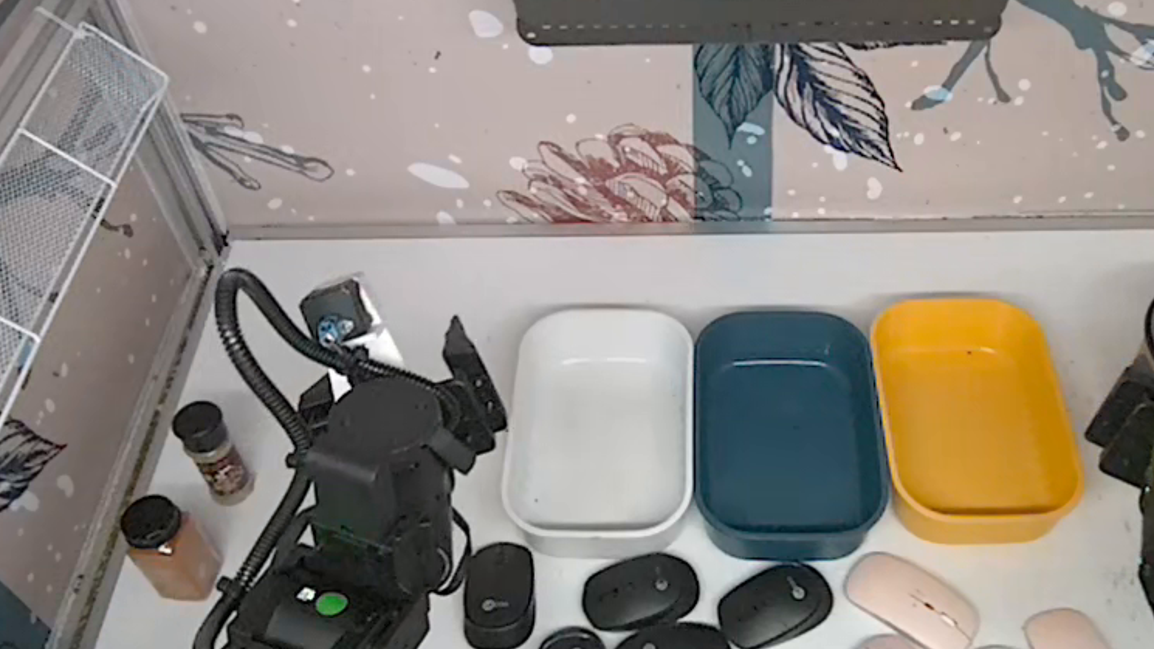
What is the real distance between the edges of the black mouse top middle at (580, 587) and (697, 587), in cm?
9.9
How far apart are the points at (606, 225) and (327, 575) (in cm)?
71.7
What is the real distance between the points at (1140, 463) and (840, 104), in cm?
55.3
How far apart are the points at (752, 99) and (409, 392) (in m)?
0.662
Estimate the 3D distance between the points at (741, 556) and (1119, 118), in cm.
62.3
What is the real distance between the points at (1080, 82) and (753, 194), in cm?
35.8
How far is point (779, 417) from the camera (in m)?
1.063
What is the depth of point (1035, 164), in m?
1.225
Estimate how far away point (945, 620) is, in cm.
92.0
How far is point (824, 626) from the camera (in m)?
0.930
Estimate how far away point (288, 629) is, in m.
0.567
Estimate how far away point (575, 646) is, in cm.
89.3
